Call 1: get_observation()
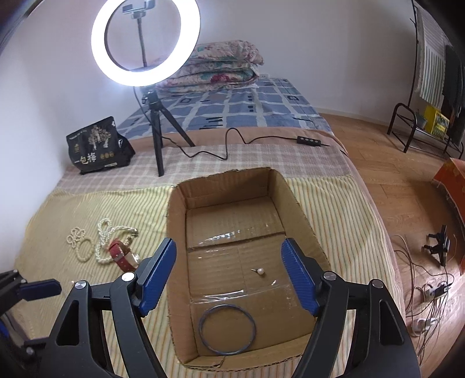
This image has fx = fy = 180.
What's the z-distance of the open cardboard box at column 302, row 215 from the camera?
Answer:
21.6 centimeters
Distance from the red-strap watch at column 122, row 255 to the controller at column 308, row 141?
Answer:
48.7 centimeters
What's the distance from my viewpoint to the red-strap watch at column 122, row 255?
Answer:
20.8 centimeters
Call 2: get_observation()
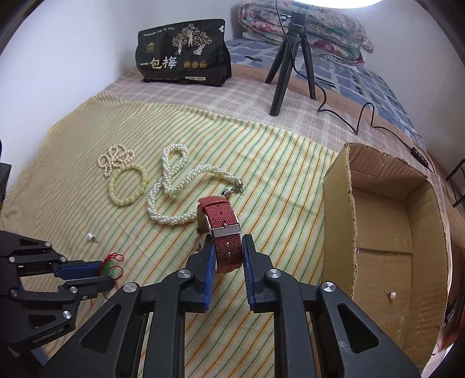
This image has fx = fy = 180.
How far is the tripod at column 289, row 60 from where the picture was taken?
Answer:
22.1 centimeters
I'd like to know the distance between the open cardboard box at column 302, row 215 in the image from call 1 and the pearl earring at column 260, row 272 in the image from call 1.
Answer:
9.4 centimeters
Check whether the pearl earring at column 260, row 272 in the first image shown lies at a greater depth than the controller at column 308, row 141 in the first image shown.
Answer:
no
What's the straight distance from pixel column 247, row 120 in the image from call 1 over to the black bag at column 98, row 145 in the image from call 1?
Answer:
49.7 centimeters
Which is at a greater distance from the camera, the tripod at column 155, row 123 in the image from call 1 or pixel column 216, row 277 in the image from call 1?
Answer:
the tripod at column 155, row 123 in the image from call 1
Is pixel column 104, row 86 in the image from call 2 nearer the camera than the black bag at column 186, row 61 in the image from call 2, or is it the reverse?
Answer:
the black bag at column 186, row 61 in the image from call 2
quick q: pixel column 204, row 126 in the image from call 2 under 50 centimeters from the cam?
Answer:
yes
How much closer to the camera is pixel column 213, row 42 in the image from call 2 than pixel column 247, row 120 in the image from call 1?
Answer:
34.1 centimeters
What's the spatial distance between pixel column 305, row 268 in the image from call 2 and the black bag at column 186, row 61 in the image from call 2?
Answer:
40.9 centimeters
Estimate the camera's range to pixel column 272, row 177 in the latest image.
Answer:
19.7 centimeters
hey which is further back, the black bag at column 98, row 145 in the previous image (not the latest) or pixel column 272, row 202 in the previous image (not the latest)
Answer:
the black bag at column 98, row 145 in the previous image (not the latest)
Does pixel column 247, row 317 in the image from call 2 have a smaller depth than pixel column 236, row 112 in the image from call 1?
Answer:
yes
